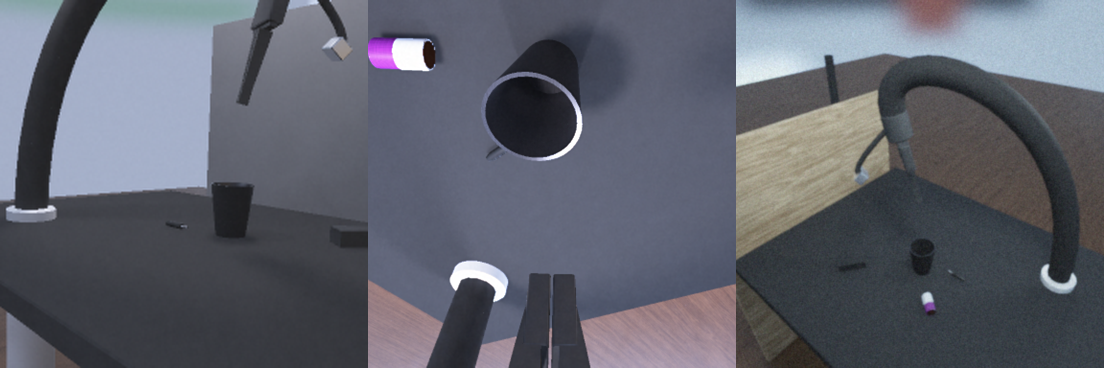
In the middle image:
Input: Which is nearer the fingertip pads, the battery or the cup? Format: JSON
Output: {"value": "cup"}
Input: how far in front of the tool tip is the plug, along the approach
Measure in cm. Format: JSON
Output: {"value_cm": 23.5}
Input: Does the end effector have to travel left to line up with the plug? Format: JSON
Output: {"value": true}
